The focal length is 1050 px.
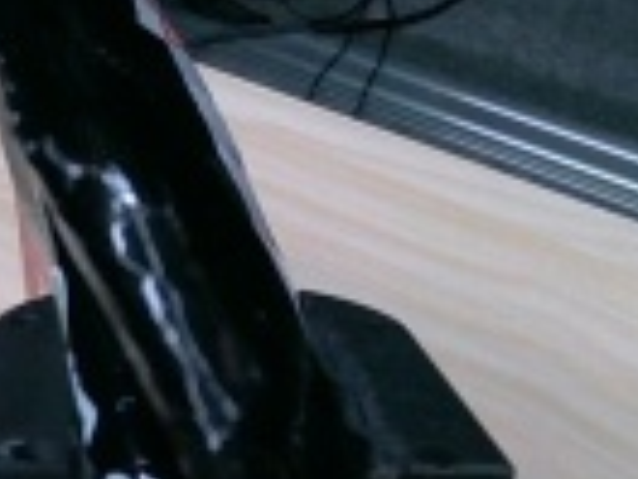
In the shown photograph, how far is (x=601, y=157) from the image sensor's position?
129.1cm

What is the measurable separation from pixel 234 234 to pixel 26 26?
24 millimetres

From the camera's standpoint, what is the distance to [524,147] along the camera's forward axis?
1305 mm

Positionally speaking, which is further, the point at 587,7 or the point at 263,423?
the point at 587,7

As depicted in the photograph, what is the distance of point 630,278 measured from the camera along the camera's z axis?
0.403m

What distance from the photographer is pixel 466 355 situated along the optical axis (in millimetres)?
383

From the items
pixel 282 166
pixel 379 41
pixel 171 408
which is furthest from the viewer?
pixel 379 41

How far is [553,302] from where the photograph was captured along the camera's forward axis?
39.7 centimetres

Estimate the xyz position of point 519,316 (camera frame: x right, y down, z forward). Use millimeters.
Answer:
(68, 28, 393)

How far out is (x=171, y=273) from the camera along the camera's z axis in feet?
0.270

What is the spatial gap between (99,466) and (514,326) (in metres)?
0.321

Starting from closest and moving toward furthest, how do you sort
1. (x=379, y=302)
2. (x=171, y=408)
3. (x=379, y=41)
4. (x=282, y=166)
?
1. (x=171, y=408)
2. (x=379, y=302)
3. (x=282, y=166)
4. (x=379, y=41)

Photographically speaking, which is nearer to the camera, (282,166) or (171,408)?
(171,408)

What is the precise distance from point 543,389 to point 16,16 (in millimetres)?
315

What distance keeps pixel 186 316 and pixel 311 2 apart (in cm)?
142.5

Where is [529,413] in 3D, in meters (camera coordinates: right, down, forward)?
(0.067, 0.058, 0.369)

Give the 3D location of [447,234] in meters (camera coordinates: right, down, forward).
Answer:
(0.045, -0.001, 0.416)

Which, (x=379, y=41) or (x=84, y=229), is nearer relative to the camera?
(x=84, y=229)

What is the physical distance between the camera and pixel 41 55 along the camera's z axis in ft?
0.274

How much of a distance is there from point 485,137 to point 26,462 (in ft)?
4.147

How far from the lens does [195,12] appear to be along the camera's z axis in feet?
4.810

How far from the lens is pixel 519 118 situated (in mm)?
1332

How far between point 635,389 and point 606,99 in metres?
1.017
